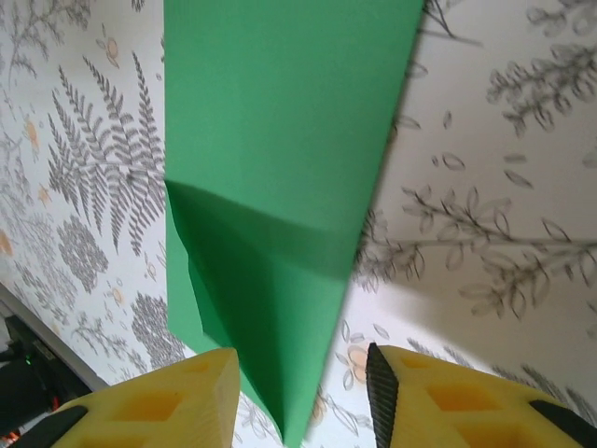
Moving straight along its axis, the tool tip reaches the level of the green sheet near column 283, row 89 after 1.8 inches.
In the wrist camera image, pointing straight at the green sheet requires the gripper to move up.
